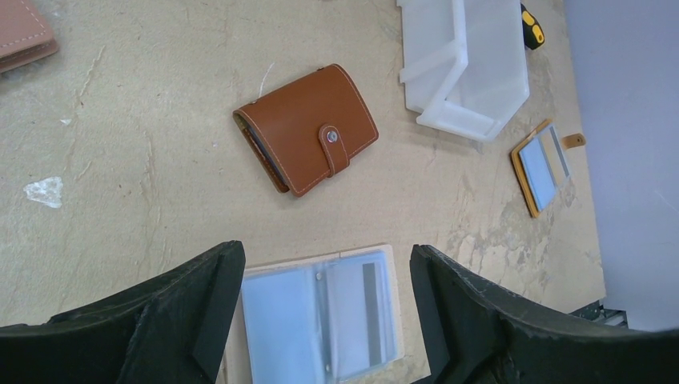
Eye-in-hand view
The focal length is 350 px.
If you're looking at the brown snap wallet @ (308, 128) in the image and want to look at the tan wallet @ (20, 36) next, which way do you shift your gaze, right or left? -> left
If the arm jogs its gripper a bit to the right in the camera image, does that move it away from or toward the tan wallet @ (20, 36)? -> away from
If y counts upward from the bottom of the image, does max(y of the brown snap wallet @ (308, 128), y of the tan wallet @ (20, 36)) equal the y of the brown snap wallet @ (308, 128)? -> no
